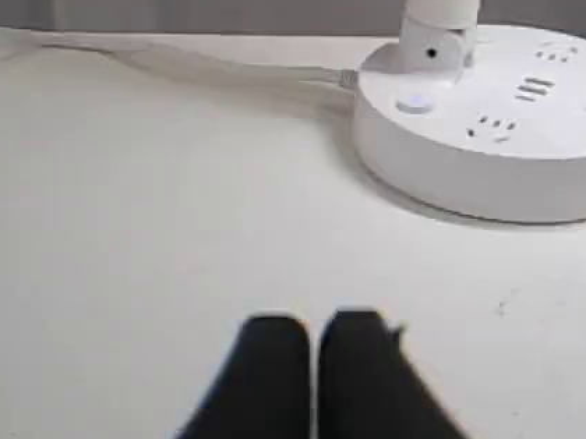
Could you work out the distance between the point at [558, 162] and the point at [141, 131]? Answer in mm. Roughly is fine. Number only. 199
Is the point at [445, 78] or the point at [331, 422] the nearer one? point at [331, 422]
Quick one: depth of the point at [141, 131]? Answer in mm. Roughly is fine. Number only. 597
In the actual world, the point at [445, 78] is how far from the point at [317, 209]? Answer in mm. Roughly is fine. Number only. 93
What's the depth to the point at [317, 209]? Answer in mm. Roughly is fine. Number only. 540
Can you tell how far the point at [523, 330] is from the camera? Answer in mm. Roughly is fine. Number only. 470
